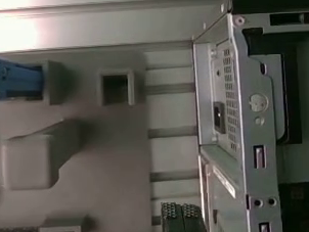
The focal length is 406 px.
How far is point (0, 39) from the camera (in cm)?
37.4
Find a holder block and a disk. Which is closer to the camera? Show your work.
Holder block: at (31, 155), depth ~ 22.6 cm
Disk: at (7, 79), depth ~ 25.1 cm
Comparison: 22.6 < 25.1
Closer to the camera: holder block
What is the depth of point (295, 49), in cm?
20.6
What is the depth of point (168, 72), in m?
0.38
